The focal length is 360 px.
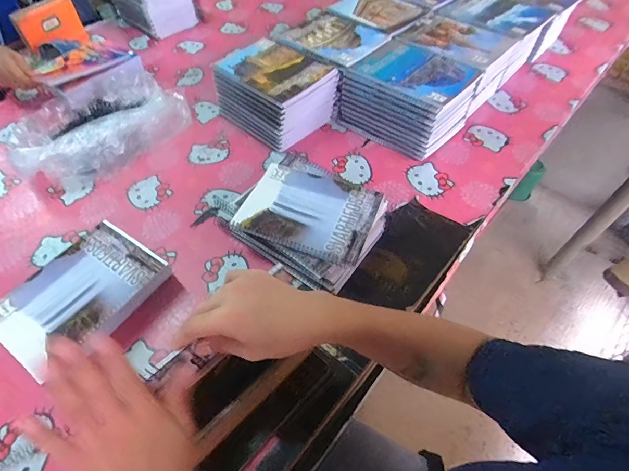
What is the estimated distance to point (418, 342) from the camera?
0.384m

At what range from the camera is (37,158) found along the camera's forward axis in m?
0.617

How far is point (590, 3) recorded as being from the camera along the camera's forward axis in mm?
1238

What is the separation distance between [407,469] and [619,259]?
1429 millimetres

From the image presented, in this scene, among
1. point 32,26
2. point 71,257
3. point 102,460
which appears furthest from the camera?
point 32,26

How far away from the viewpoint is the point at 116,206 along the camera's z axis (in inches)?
25.38

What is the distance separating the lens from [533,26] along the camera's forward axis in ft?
2.976

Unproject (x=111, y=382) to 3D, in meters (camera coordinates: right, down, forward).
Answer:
(-0.162, 0.117, 0.279)

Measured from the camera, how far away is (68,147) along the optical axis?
0.635m

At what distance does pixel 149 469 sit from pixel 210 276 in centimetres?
30.3

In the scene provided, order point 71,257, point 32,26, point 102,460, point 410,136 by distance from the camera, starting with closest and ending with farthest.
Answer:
point 102,460
point 71,257
point 410,136
point 32,26

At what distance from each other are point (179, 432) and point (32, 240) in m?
0.503

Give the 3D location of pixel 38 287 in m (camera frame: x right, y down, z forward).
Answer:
(-0.384, 0.072, 0.481)

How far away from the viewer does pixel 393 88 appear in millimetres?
673

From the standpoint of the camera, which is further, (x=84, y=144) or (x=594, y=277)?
(x=594, y=277)

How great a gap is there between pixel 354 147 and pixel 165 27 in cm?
72.7

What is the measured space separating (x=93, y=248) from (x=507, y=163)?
752mm

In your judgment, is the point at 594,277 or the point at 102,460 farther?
the point at 594,277

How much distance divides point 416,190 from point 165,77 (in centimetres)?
71.9

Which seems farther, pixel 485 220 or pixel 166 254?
pixel 485 220

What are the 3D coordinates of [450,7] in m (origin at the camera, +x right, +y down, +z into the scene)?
(0.314, -0.532, 0.873)

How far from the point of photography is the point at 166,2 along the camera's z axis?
1004 millimetres

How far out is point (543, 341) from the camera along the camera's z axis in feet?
5.352
